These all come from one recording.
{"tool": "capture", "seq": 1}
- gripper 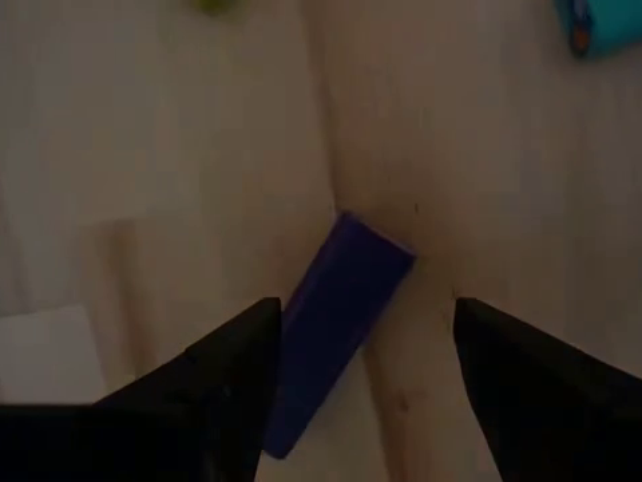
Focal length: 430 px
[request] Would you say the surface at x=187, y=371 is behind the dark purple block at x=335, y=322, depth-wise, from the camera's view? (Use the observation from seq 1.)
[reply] No
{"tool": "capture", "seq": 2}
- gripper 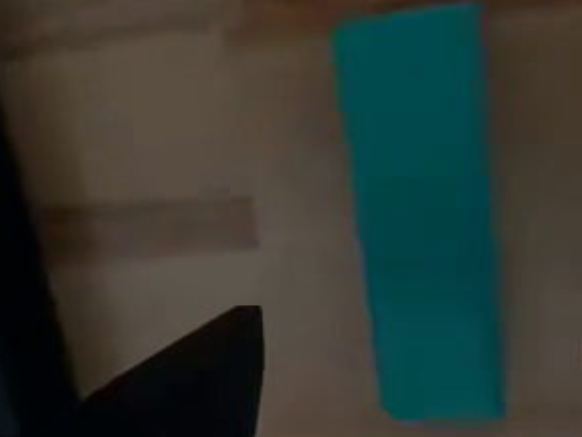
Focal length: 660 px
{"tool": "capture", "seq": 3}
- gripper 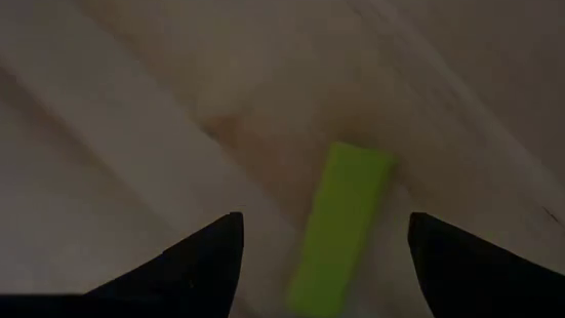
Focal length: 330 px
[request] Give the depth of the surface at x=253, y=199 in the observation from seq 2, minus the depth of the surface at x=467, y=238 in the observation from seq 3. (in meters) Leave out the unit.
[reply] 0.065
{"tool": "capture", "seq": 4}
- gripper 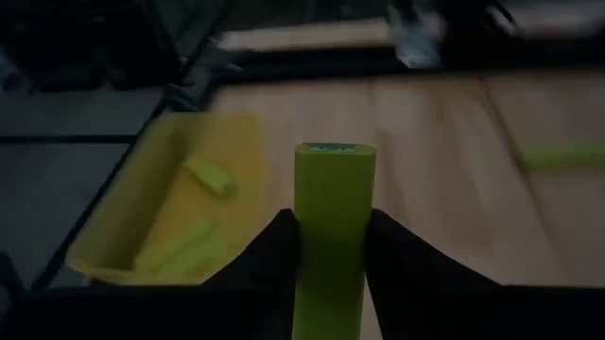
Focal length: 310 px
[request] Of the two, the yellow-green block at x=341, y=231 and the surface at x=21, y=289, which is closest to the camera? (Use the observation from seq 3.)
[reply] yellow-green block at x=341, y=231
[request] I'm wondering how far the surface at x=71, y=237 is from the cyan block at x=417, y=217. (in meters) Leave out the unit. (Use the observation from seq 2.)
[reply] 0.085
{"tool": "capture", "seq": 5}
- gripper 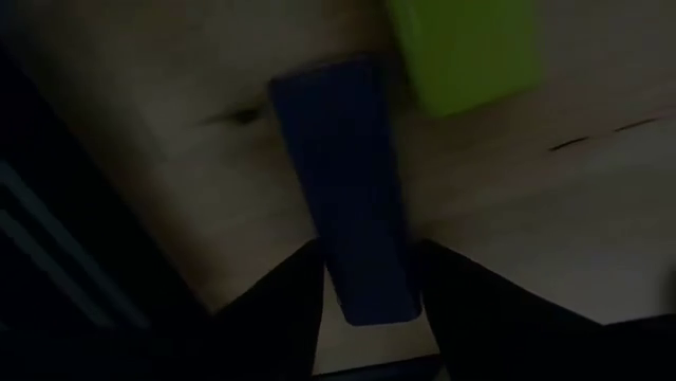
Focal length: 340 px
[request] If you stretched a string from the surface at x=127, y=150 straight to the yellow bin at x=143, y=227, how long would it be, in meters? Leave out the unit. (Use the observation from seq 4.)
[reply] 1.615
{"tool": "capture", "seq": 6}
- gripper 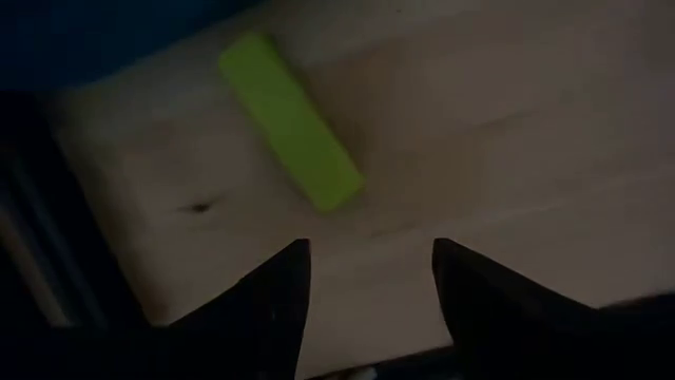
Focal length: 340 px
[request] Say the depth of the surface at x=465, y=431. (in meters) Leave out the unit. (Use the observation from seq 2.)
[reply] 0.147
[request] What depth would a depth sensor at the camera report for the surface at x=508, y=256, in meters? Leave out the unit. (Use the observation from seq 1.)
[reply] 0.134
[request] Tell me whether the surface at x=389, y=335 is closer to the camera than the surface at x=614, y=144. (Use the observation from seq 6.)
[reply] No
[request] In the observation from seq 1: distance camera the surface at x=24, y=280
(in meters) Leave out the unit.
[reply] 0.159
